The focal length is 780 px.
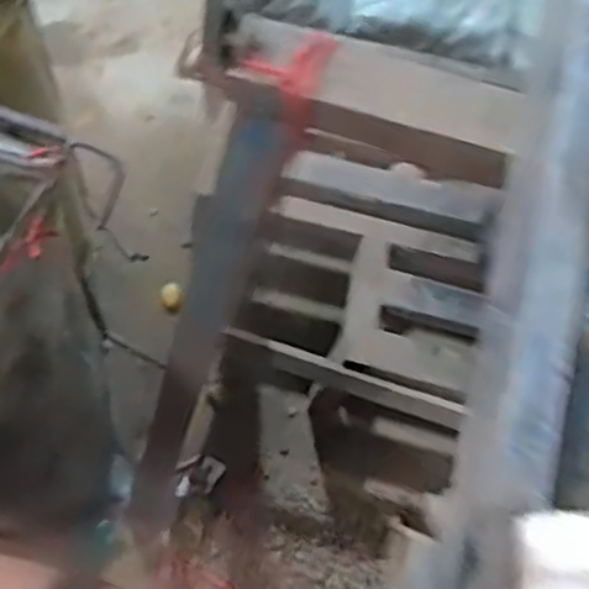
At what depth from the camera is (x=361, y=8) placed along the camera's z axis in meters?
1.39

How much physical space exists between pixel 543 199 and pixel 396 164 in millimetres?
824

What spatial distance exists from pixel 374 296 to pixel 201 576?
50.0 cm

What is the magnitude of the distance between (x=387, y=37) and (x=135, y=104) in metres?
0.55

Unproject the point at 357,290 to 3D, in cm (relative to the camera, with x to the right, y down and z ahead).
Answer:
(9.0, -1.0, 120.7)

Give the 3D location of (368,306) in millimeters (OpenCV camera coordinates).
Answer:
(104, 13, 1197)

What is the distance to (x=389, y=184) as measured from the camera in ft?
4.26

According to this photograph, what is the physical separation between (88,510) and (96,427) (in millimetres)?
187

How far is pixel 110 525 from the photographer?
1.27 metres

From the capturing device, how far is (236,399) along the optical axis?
140.5 centimetres

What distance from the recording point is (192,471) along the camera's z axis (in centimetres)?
132.5

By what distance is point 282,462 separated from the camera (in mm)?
1364

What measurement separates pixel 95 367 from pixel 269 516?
42.6cm

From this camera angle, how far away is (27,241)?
0.74 meters

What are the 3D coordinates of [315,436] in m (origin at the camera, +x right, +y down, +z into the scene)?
(0.029, 0.231, 1.385)

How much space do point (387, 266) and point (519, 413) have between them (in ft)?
2.45

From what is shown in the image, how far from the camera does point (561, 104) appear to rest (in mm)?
487

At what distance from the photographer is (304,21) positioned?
139.8 cm
